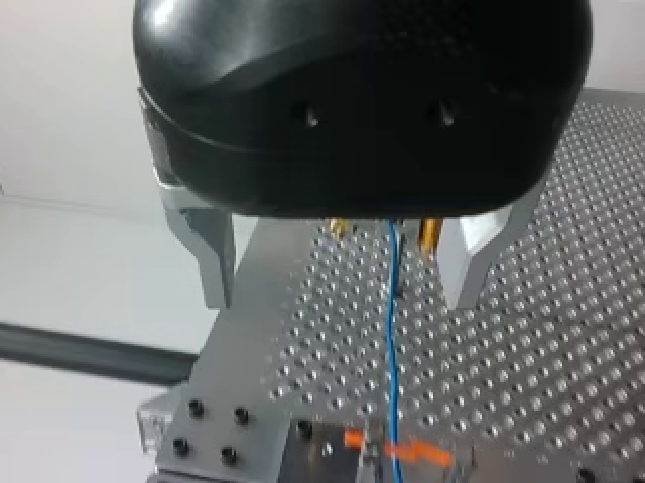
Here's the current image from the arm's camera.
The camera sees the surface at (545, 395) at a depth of 0.43 m.
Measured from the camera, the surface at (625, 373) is 0.45 m away.
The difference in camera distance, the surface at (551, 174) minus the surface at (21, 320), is -0.71 m.
